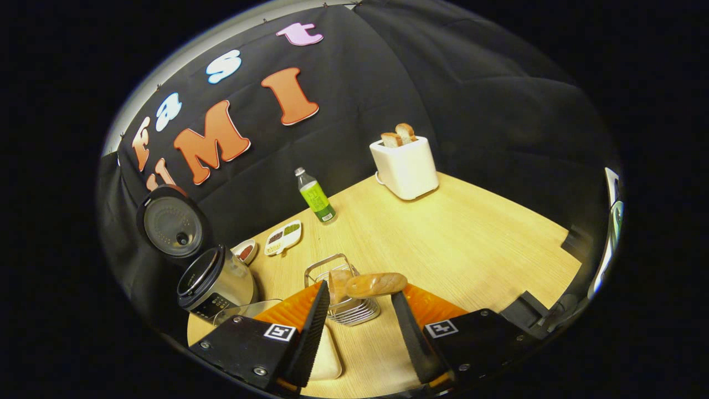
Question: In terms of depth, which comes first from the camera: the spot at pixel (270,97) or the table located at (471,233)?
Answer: the table located at (471,233)

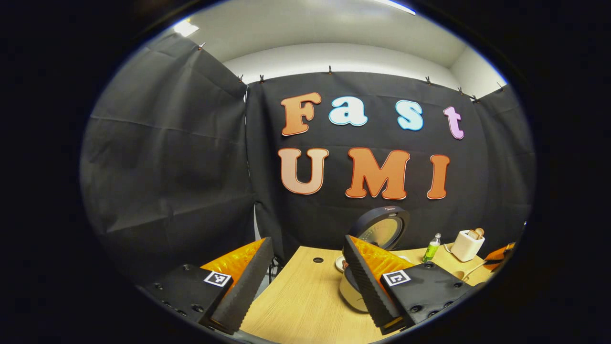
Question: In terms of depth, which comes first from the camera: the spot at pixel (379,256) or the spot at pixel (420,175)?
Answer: the spot at pixel (379,256)

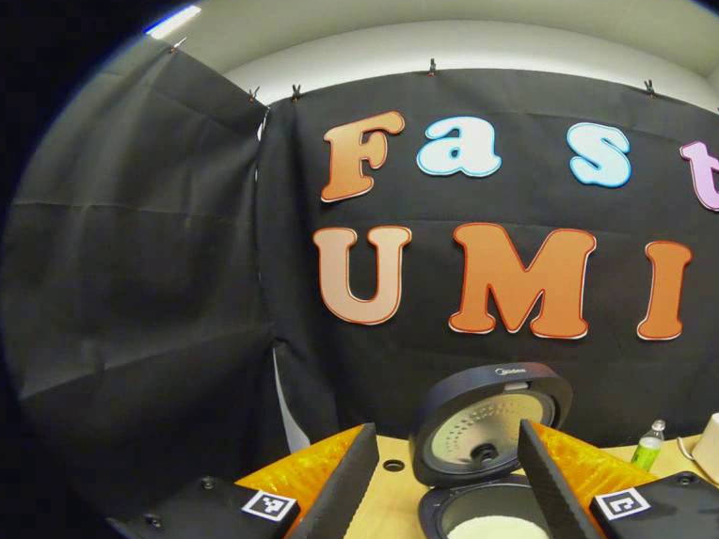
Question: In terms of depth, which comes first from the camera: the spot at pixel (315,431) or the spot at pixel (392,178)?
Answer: the spot at pixel (392,178)

